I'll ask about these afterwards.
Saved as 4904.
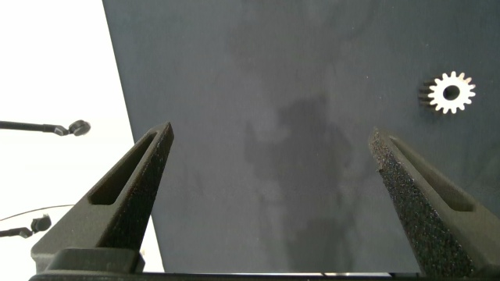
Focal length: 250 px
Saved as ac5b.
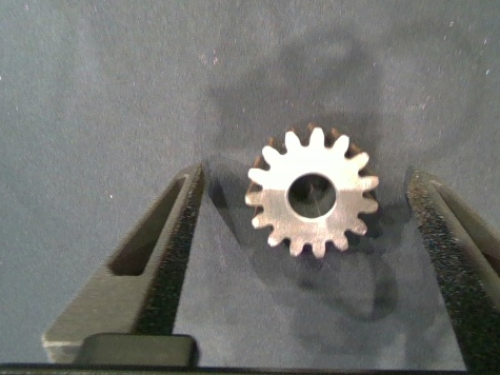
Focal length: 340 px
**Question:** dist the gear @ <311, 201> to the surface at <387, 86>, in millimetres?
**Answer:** Roughly 51 millimeters.

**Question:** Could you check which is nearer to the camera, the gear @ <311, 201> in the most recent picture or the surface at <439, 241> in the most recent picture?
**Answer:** The surface at <439, 241> in the most recent picture.

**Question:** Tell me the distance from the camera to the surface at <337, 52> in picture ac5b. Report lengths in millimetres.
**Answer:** Roughly 120 millimeters.

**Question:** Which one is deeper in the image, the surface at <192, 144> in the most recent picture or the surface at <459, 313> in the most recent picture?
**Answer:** The surface at <192, 144> in the most recent picture.

